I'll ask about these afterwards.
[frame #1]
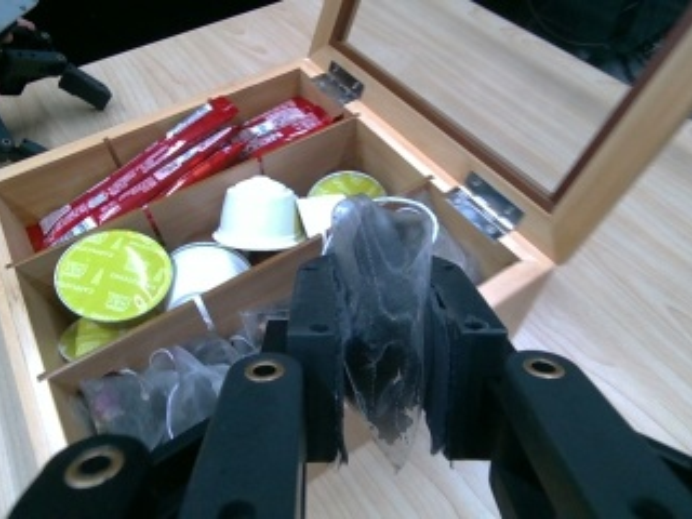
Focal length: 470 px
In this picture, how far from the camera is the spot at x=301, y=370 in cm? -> 7
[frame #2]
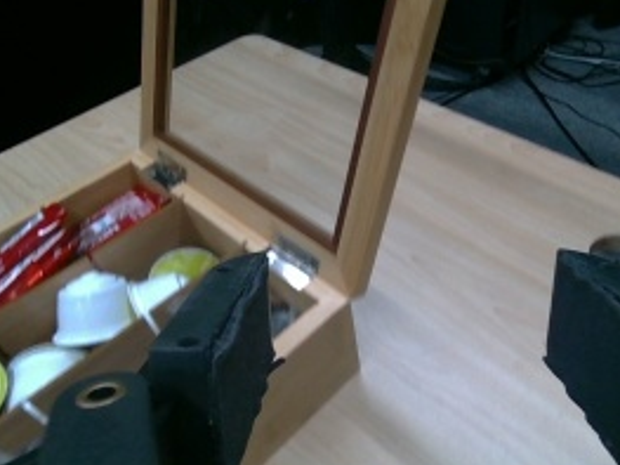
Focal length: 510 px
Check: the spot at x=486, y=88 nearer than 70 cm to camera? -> nope
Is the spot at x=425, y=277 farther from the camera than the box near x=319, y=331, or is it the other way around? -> spot at x=425, y=277
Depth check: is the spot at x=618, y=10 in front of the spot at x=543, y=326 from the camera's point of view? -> nope
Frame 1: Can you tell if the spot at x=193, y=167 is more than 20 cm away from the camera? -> yep
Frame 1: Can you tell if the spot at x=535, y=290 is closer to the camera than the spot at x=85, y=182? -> yep
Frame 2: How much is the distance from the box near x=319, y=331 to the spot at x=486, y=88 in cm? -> 164
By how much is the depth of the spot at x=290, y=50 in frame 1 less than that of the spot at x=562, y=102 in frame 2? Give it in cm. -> 112
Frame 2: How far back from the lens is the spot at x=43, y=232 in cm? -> 35
